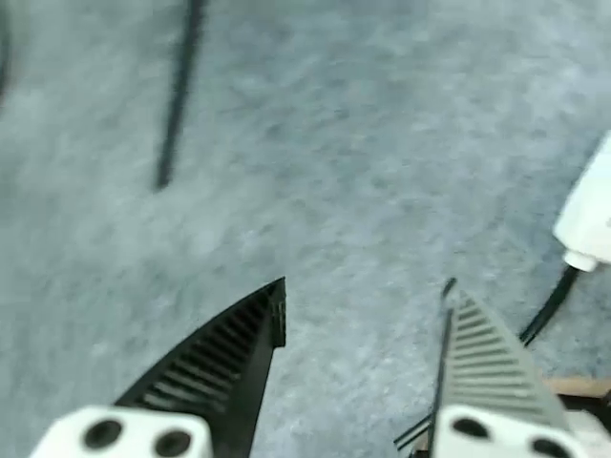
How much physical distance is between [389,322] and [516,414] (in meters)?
0.128

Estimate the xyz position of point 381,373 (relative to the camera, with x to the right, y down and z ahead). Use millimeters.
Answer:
(38, 72, 217)

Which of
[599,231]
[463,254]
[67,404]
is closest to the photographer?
[599,231]

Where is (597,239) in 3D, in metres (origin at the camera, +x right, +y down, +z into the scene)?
(0.112, 0.004, 0.166)

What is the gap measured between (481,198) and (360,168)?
0.053 meters

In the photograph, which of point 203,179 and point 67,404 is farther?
point 67,404

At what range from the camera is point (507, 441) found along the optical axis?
0.235ft

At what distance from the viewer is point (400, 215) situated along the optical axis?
7.38 inches

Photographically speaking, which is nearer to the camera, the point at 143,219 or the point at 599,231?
the point at 599,231

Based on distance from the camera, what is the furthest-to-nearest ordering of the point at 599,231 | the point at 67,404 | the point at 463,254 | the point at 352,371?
the point at 67,404
the point at 352,371
the point at 463,254
the point at 599,231

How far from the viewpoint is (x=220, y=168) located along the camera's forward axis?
0.609 feet

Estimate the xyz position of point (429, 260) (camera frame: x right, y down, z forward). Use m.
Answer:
(0.056, 0.014, 0.194)

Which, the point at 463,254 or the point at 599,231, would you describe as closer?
the point at 599,231

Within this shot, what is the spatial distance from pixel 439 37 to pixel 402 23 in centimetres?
1.5

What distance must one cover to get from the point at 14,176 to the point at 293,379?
0.162m

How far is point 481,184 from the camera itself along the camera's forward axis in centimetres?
18.0

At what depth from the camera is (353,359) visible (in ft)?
0.706

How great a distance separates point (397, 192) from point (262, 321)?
0.098 metres

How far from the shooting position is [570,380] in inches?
8.24

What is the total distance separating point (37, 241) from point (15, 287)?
1.20 inches

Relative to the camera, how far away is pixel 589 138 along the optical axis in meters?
0.171

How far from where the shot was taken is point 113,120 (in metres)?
0.182

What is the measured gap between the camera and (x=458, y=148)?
0.577 feet
